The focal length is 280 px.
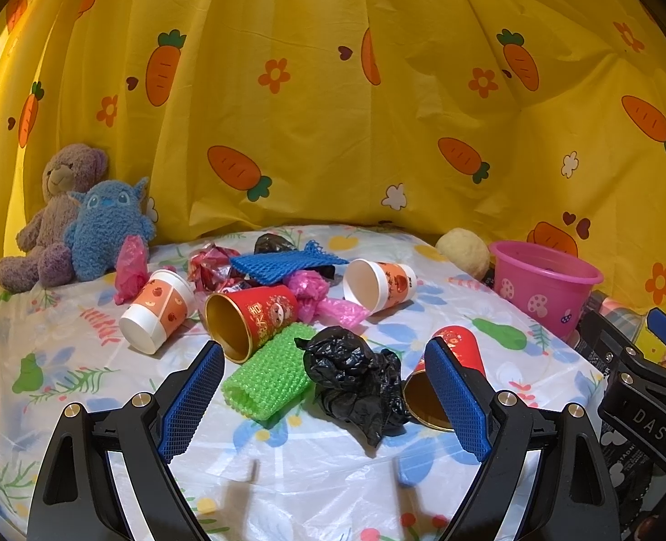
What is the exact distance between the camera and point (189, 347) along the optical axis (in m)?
0.267

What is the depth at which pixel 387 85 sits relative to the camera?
499 millimetres

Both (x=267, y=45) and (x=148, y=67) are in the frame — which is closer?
(x=148, y=67)

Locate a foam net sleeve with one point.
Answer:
(269, 381)

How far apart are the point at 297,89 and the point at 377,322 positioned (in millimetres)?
469

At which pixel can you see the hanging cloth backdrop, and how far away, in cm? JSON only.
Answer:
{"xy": [328, 117], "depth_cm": 48.3}

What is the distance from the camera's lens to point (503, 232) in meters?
0.691

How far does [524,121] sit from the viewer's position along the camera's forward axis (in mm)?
546

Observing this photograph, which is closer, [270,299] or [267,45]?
[270,299]

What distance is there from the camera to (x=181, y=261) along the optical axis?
1.452 feet

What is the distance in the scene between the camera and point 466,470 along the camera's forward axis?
0.497ft

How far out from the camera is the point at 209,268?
14.02 inches

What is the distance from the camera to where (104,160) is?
463 mm

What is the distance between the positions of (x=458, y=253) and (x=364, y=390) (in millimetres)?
488

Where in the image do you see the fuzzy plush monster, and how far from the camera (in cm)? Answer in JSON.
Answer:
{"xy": [106, 231], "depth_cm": 37.4}

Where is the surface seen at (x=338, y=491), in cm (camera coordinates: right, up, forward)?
(0.5, -14.9, 14.3)

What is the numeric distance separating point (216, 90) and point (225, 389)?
57.2 centimetres

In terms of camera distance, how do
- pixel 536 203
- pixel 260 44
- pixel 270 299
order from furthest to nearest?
pixel 536 203, pixel 260 44, pixel 270 299

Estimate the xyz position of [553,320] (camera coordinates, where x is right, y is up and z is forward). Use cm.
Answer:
(35.3, -8.0, 33.3)

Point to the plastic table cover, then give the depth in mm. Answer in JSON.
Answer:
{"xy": [101, 381], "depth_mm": 190}

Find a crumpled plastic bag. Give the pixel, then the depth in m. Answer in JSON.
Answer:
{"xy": [356, 381], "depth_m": 0.183}

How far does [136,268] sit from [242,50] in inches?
19.79
